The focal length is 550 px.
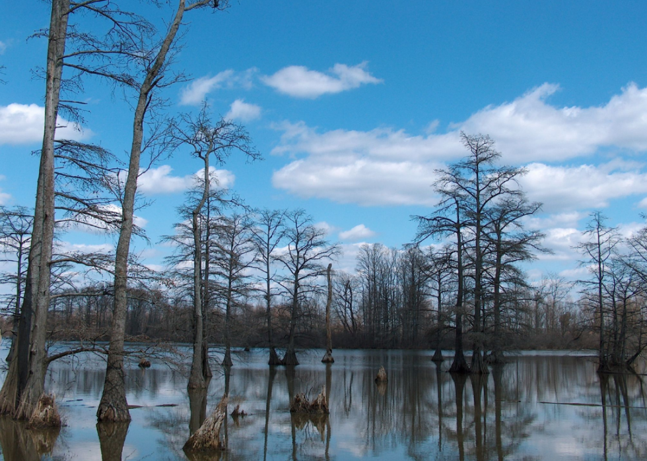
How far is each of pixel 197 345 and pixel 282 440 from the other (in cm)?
967

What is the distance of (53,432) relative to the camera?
10.3 m

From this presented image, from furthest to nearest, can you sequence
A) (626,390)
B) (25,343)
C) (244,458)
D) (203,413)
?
(626,390) > (203,413) > (25,343) > (244,458)

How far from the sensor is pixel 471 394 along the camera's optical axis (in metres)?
19.1

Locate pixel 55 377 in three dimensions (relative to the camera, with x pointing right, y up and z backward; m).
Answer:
(-11.00, -6.03, -22.67)

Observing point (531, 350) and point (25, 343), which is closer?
point (25, 343)

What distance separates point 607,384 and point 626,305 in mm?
8441

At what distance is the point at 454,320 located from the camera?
28734 mm

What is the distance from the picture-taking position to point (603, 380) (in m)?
25.3

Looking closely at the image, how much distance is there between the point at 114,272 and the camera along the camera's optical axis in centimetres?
1127

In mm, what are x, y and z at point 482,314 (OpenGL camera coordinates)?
(8126, -4307, -28203)

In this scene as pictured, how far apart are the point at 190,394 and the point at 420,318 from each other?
2758 cm

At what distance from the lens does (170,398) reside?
16.4m

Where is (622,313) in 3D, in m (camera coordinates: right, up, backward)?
(16.56, -4.61, -30.67)

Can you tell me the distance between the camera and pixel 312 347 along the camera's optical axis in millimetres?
37531

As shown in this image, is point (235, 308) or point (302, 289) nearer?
point (235, 308)

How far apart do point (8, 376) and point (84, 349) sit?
1546 millimetres

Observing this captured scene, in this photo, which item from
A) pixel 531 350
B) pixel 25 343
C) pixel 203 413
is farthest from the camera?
pixel 531 350

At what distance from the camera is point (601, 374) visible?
94.8ft

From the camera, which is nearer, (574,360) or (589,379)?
(589,379)

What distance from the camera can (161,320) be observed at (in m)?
22.4

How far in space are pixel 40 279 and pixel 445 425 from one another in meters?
9.26

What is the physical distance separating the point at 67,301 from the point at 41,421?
5.50 meters
